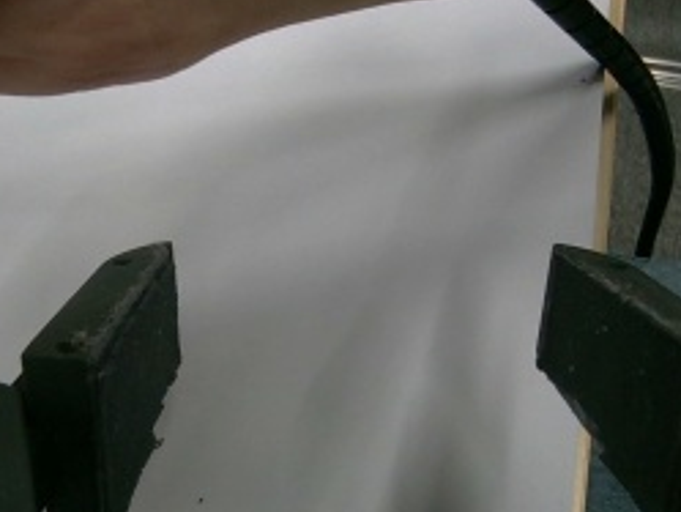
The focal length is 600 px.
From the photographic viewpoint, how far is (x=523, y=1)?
24.1 centimetres

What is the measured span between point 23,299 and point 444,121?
141mm

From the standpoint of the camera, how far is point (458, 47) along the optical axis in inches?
8.79

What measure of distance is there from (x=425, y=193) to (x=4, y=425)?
140 mm

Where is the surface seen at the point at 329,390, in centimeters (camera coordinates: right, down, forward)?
(-0.3, 3.3, 14.5)

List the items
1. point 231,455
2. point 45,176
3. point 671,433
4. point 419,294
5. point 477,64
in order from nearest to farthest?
point 671,433
point 231,455
point 419,294
point 45,176
point 477,64

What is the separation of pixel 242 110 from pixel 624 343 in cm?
15.7

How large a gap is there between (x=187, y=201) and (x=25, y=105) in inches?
3.28

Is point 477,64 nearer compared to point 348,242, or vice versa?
point 348,242

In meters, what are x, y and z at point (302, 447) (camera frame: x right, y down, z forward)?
(-0.009, 0.044, 0.137)

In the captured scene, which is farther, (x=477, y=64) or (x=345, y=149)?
(x=477, y=64)

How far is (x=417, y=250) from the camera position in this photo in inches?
6.67

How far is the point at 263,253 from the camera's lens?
17.0 centimetres

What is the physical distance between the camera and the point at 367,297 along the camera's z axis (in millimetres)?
161

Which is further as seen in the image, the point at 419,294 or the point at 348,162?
the point at 348,162

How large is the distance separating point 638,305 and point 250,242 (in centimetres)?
11.3

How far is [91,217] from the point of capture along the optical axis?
0.179 meters

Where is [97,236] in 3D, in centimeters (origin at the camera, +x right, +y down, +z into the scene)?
(-7.3, -0.6, 17.4)

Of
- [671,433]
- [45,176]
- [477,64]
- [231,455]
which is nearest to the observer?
[671,433]

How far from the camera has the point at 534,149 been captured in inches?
7.55

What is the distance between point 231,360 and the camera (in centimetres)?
15.0

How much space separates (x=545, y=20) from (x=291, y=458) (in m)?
0.191

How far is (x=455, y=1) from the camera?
24.2 centimetres
